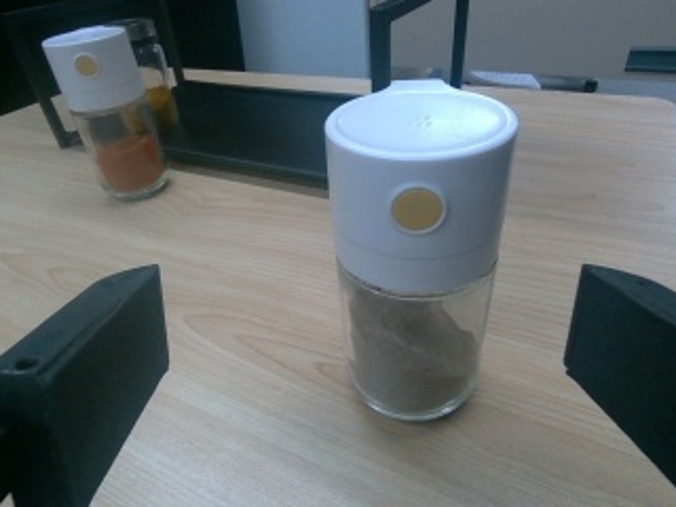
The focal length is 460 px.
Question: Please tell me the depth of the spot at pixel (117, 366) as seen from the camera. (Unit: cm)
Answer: 7.5 centimetres.

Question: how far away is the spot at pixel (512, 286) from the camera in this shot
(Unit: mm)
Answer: 287 millimetres.

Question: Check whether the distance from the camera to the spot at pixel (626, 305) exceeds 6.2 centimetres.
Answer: Yes.

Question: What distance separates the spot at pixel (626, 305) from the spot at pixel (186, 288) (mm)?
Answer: 276 millimetres.

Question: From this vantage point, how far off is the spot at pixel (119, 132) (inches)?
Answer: 15.1 inches.

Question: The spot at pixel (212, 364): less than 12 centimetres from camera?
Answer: No.

